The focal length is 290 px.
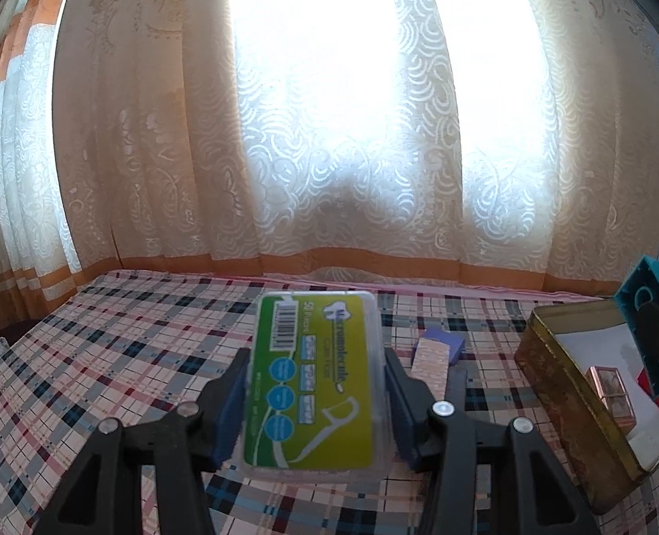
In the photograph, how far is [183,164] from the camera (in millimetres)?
346

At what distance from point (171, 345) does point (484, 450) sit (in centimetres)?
29.2

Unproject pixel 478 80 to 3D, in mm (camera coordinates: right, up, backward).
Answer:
(176, 219, -242)

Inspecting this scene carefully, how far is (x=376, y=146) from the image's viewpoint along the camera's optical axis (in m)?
0.32

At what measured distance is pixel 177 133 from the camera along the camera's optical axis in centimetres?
32.7

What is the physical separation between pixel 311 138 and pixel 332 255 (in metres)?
0.17

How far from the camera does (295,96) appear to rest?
299mm

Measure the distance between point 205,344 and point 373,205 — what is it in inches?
10.18

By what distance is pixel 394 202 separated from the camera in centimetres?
33.4

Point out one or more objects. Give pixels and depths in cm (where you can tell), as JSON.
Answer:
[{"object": "plaid cloth", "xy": [106, 351], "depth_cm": 23.6}, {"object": "gold tin", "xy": [553, 398]}, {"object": "clear dental floss pick box", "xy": [313, 384]}]

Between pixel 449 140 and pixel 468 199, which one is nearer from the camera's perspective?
pixel 449 140

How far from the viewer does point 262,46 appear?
0.835 ft

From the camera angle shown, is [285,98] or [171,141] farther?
[171,141]

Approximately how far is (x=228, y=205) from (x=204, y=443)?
1.119 feet

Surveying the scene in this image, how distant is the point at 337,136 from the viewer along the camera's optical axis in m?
0.34

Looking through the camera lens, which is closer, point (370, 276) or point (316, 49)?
point (316, 49)

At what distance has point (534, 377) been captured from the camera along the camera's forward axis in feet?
0.61

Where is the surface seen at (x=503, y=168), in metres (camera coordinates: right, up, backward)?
(0.210, 0.121, -0.279)
